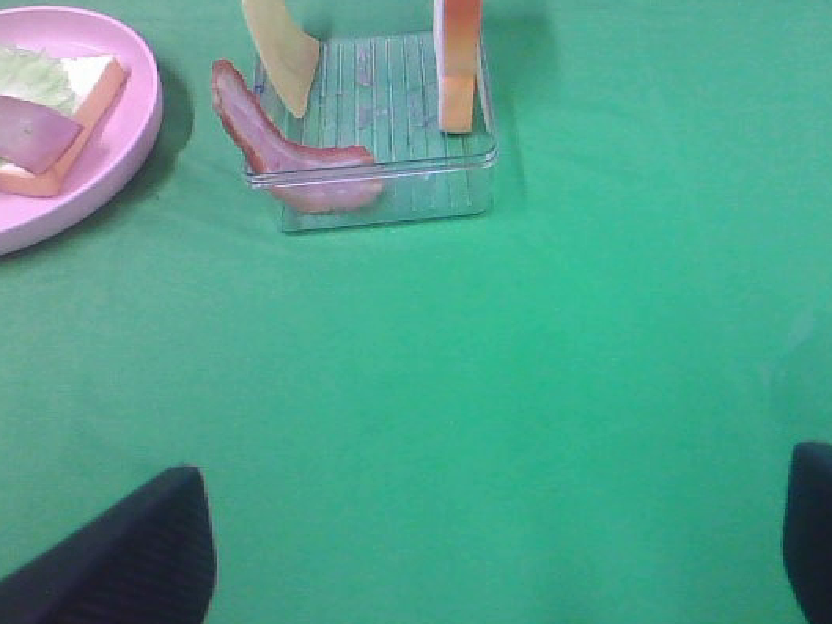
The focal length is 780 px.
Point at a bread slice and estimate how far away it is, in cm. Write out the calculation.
Position in the image: (463, 66)
Endpoints: (436, 44), (478, 44)
Apparent size = 478 - 436 = 42 px
Physical size ≈ 2.3 cm
Depth = focal length * physical size / apparent size = 780 * 2.3 / 42 = 42.7 cm
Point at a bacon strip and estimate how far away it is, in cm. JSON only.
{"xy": [268, 151], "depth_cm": 42.0}
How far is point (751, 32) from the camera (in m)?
0.529
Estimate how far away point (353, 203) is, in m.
0.434
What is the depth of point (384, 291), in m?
0.414
